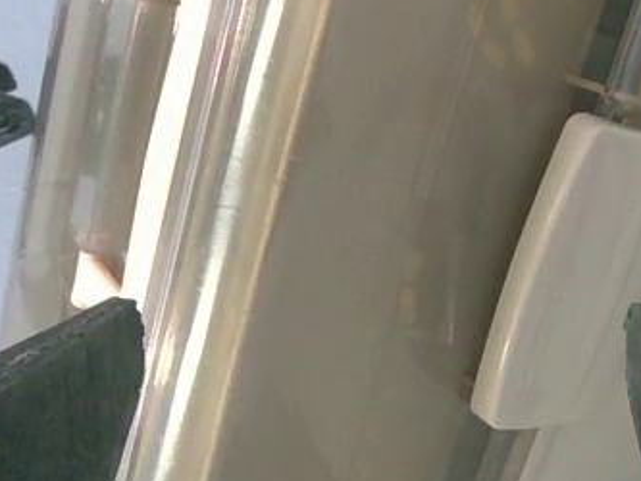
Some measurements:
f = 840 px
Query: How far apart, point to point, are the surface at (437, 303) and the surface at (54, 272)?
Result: Approx. 15.5 cm.
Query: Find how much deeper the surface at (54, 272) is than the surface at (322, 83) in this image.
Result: Approx. 12.8 cm.
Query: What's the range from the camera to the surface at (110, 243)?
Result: Approx. 27.0 cm.
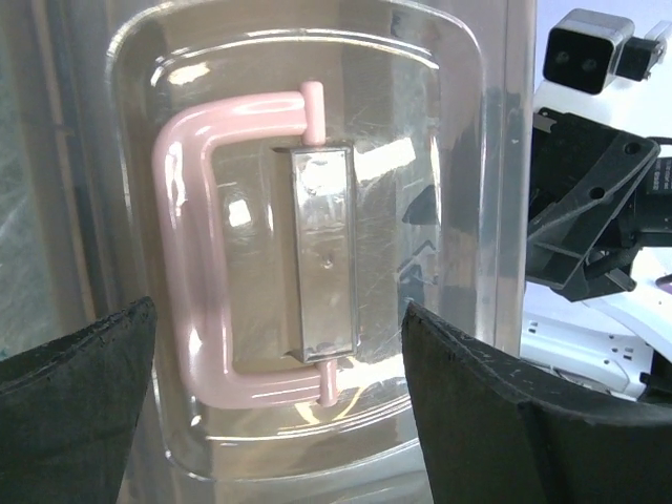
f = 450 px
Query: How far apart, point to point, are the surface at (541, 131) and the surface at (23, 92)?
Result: Approx. 35.9 cm.
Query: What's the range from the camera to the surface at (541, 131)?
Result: Approx. 32.3 cm.
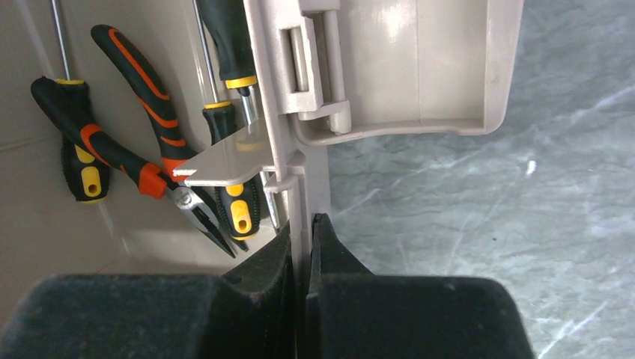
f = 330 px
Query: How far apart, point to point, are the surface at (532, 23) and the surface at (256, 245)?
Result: Approx. 20.3 cm.
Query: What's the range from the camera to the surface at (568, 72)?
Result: Approx. 15.3 cm.
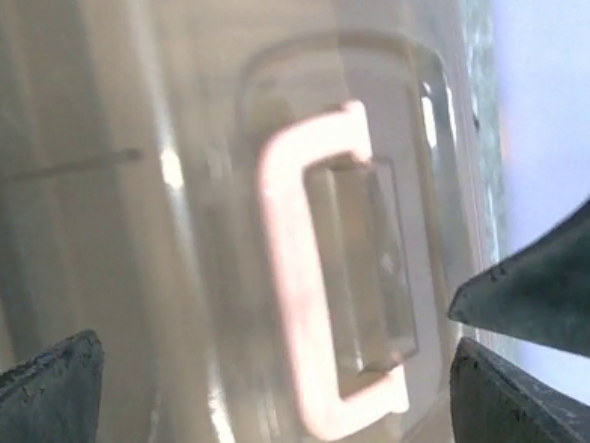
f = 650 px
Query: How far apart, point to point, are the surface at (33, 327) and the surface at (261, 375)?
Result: Approx. 9.5 cm.
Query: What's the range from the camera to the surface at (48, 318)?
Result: Approx. 23.7 cm.
